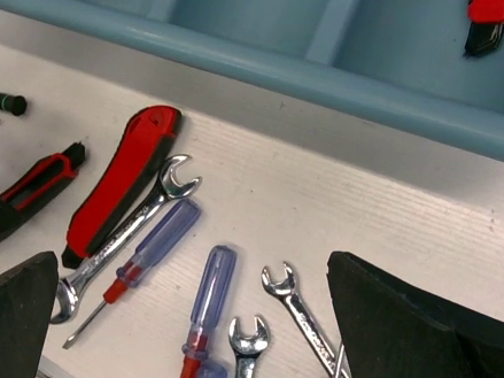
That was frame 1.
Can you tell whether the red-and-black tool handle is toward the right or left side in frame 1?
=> left
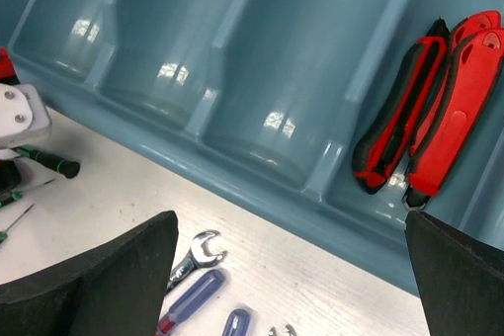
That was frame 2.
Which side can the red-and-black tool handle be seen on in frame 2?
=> right
